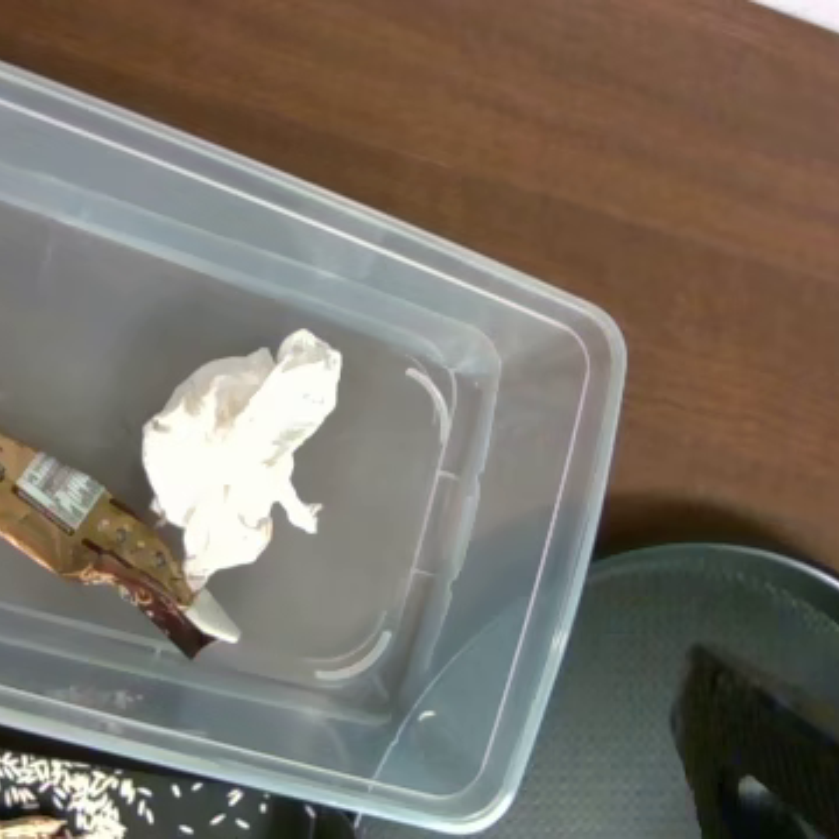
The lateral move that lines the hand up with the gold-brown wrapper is 0.109 m to the left.
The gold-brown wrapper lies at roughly 0.296 m from the camera.
